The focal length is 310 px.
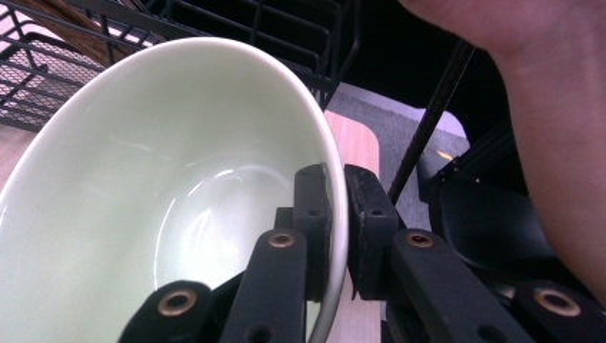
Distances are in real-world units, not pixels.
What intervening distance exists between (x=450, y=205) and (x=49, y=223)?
269 millimetres

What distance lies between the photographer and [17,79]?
0.733ft

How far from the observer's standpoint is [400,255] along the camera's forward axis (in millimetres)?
65

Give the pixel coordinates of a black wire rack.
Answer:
(215,22)

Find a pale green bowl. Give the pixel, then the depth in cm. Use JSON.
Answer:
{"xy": [165, 177], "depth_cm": 16.9}

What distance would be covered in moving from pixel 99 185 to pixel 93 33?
93 millimetres

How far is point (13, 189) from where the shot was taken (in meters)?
0.102

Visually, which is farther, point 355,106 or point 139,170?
point 355,106

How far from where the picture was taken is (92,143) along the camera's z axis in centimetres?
13.3

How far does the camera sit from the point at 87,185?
0.134 m

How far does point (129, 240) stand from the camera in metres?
0.157

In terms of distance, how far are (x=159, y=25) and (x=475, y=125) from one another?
4.913 ft

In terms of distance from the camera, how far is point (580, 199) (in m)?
0.179

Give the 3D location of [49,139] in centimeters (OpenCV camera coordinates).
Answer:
(-9.5, -1.2, 11.4)

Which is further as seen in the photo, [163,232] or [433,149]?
[433,149]

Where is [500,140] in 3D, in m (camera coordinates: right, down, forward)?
(0.641, -0.100, 1.001)

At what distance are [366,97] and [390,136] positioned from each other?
8.77 inches

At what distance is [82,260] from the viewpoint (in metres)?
0.129

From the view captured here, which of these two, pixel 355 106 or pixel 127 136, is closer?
pixel 127 136
